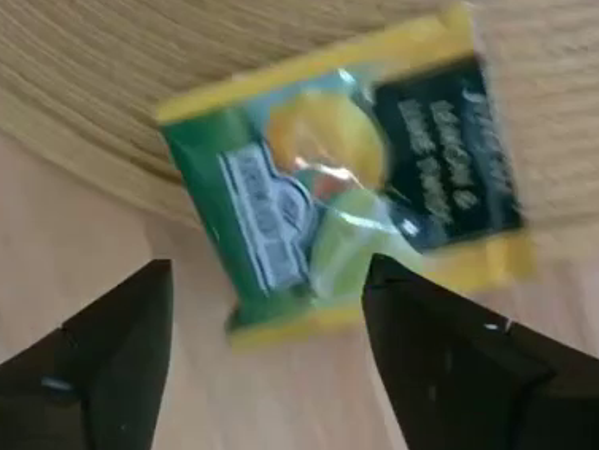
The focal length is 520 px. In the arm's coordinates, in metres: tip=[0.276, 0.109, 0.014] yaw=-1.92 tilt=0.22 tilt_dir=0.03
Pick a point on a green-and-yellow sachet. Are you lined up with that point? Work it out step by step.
Green-and-yellow sachet: pixel (359, 210)
Where the gripper would land: (279, 262)
Error right in the picture ≈ 0.019 m
Error up in the picture ≈ 0.013 m
Picture right, in the arm's axes = (cos(yaw), sin(yaw)) = (cos(-1.92), sin(-1.92)) = (-0.342, -0.940)
Picture up, in the arm's axes = (-sin(yaw), cos(yaw)) = (0.940, -0.342)
Move = error right · picture right + error up · picture up = 0.019 · (-0.342, -0.940) + 0.013 · (0.940, -0.342) = (0.006, -0.022) m
New position = tip + move = (0.276, 0.109) + (0.006, -0.022) = (0.282, 0.087) m
Length of the move = √(0.006² + (-0.022)²) = 0.023 m
Lined up (within 0.02 m)? 0.023 ≥ 0.02, so no
